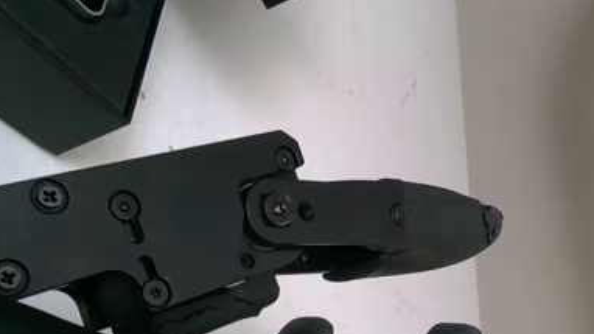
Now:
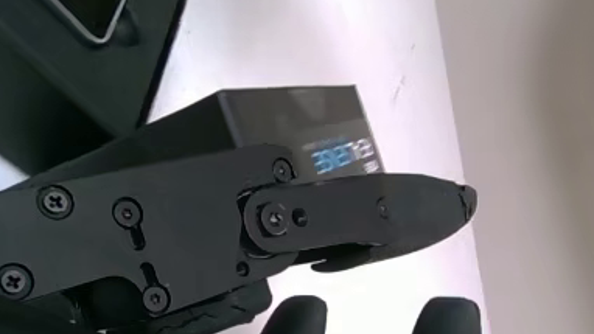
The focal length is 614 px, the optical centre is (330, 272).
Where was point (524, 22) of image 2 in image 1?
[544, 37]
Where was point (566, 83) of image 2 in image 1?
[580, 100]
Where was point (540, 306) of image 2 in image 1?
[534, 319]
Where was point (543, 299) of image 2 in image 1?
[538, 312]
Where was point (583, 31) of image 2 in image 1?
out of view
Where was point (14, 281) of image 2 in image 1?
on the gripper
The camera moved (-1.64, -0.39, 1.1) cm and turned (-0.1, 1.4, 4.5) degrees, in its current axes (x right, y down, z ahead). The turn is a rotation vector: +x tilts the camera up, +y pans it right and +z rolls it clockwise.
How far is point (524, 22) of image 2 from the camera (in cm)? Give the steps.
Match in image 1: (544, 37)
Lens distortion: small
Without the rotation = (544, 37) rotated by (0.1, -1.4, -4.5) degrees = (509, 22)
Disparity in x = 509 - 524 = -15 px
Pixels from centre = 509 - 330 = 179 px
Depth = (focal length × move right - pixels from centre × move ahead) / disparity = (614 × (-1.64) - 179 × 1.1) / (-15) = (-1006.96 - 196.9) / (-15) = -1203.86 / (-15) = 80.3 cm
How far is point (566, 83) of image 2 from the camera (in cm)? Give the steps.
Match in image 1: (580, 100)
Lens distortion: small
Without the rotation = (580, 100) rotated by (0.1, -1.4, -4.5) degrees = (549, 82)
Disparity in x = 549 - 566 = -17 px
Pixels from centre = 549 - 330 = 219 px
Depth = (focal length × move right - pixels from centre × move ahead) / disparity = (614 × (-1.64) - 219 × 1.1) / (-17) = (-1006.96 - 240.9) / (-17) = -1247.86 / (-17) = 73.4 cm
